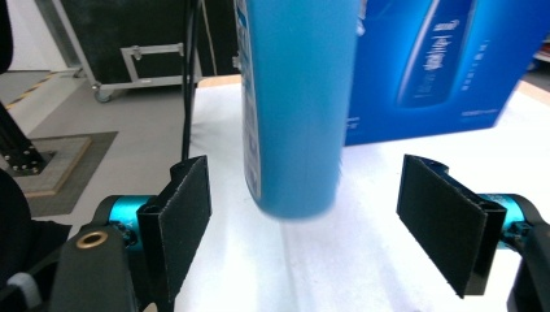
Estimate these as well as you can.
Estimate how far from the lens the spot at [95, 142] is. Use cm. Digits only. Answer: 161.1
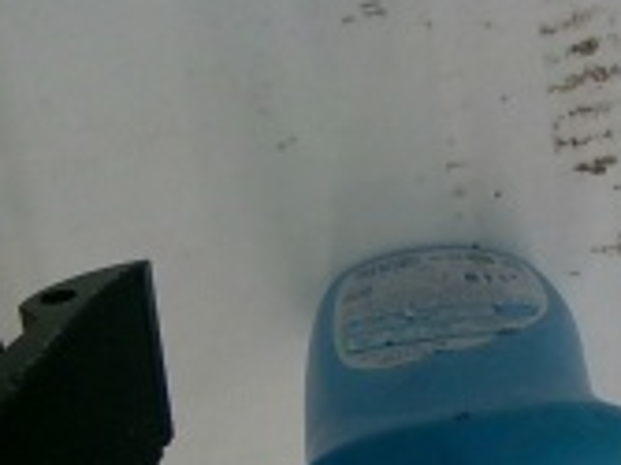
Estimate how far from the lens the spot at [325, 344] is. Use cm. Digits only. Answer: 24.6
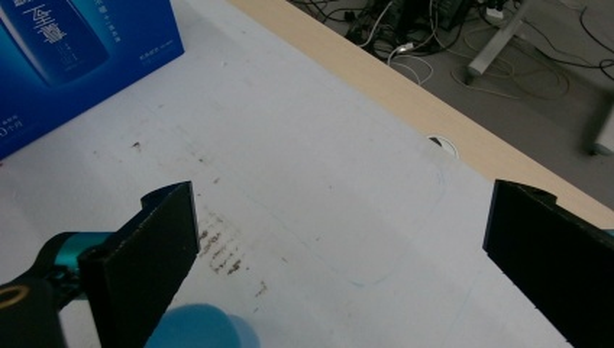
Estimate how far from the lens the spot at [419, 48] is. Use cm. Digits only. Answer: 147.1
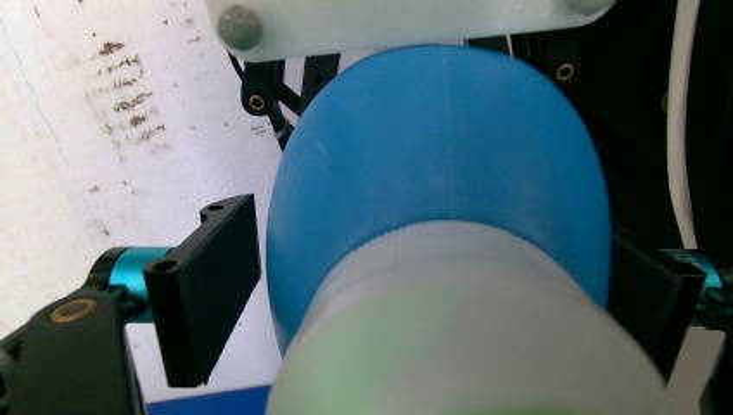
Estimate how far from the lens the spot at [697, 63] is. Use cm. Digits only. Answer: 27.0
